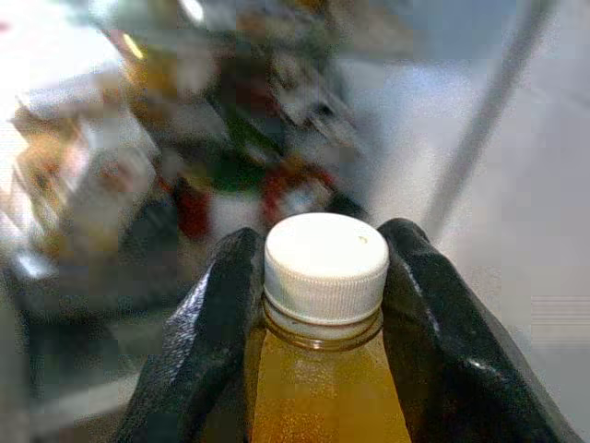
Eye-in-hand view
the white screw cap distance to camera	2.9 in.
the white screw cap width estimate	1.0 in.
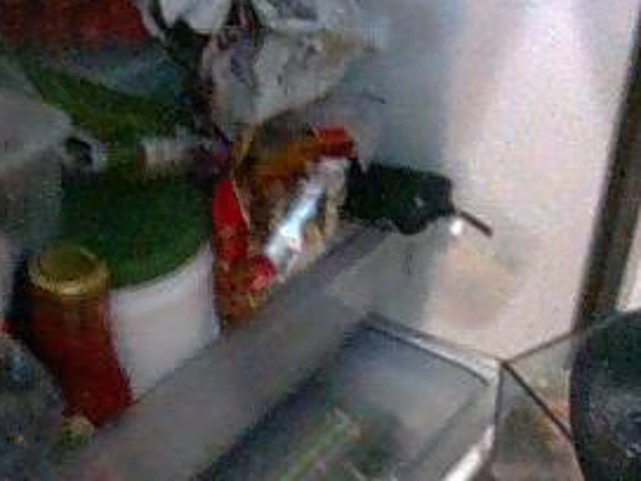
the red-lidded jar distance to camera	18.6 in.
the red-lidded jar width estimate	1.6 in.
